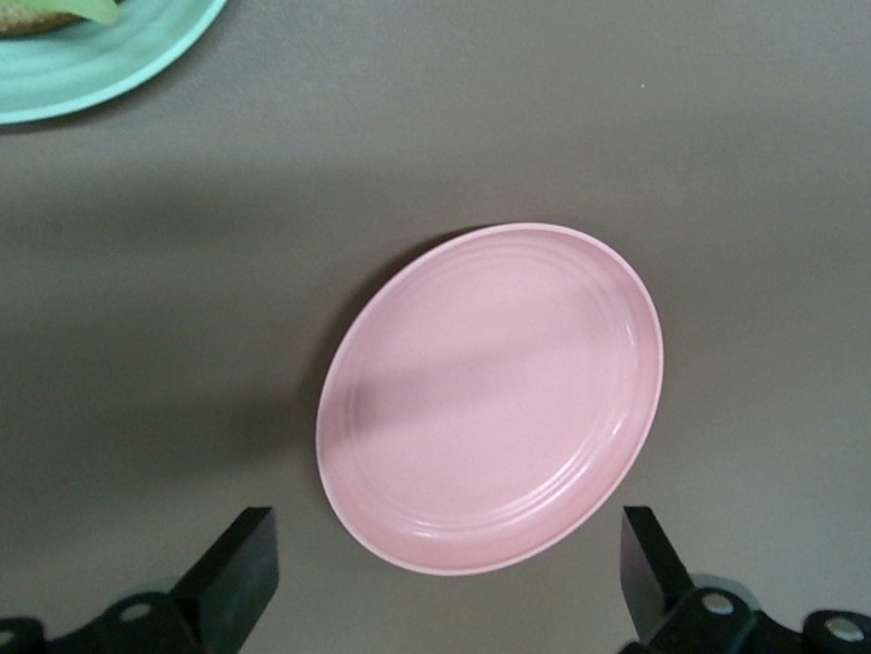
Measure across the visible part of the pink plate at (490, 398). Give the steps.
Actual size ~ 19.3 cm
Edge pixels: (365, 547), (613, 250)
Size in pixels = sqrt((613 - 365)**2 + (547 - 250)**2) = 387 px
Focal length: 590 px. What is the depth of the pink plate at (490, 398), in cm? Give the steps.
Depth = focal length * actual size / size in pixels = 590 * 19.3 / 387 = 29.4 cm
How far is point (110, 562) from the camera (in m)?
0.262
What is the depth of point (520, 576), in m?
0.378
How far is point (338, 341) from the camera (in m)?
0.281
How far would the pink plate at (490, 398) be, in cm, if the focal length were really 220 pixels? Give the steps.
Depth = focal length * actual size / size in pixels = 220 * 19.3 / 387 = 11.0 cm
